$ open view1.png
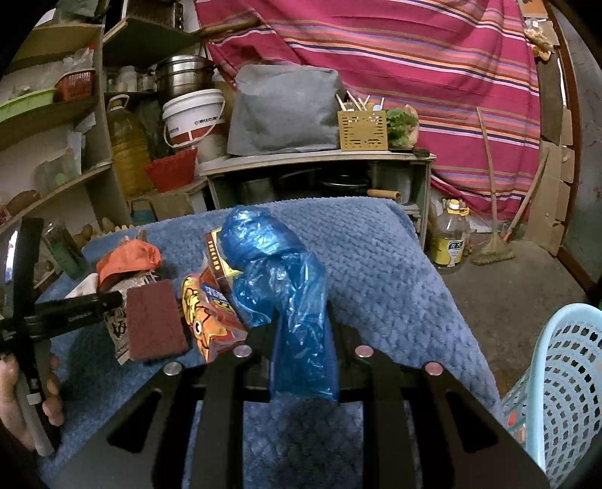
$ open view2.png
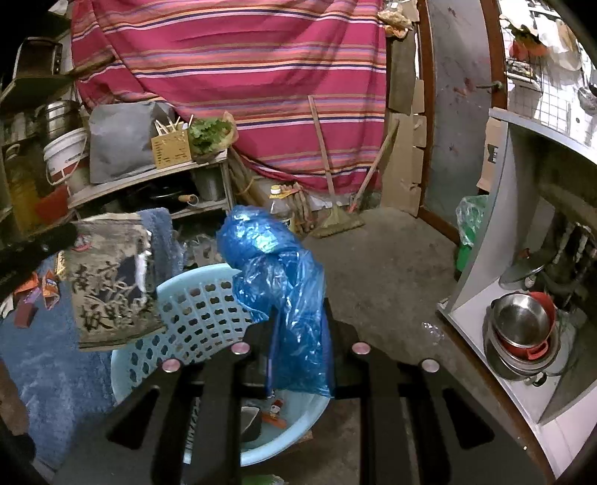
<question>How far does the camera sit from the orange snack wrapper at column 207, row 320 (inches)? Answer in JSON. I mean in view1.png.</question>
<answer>{"answer_in": 6.3}</answer>
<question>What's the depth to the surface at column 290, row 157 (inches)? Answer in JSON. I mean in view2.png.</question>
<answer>{"answer_in": 48.7}</answer>
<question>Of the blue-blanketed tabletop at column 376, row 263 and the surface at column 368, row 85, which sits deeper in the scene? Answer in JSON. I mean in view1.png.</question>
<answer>{"answer": "surface at column 368, row 85"}</answer>
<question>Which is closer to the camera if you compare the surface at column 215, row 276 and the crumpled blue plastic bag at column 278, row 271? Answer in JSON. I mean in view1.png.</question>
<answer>{"answer": "crumpled blue plastic bag at column 278, row 271"}</answer>
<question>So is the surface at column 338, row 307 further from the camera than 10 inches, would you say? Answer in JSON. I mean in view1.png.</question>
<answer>{"answer": false}</answer>
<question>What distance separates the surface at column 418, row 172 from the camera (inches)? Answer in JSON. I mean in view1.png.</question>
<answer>{"answer_in": 25.0}</answer>
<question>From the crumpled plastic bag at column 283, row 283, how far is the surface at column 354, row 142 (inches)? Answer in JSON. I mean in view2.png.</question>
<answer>{"answer_in": 54.2}</answer>
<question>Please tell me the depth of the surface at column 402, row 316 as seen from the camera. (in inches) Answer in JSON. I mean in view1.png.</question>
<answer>{"answer_in": 6.6}</answer>
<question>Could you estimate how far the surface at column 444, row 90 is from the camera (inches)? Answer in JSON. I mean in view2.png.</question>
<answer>{"answer_in": 34.7}</answer>
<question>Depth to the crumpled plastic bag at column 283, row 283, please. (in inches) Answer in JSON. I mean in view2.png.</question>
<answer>{"answer_in": 4.4}</answer>
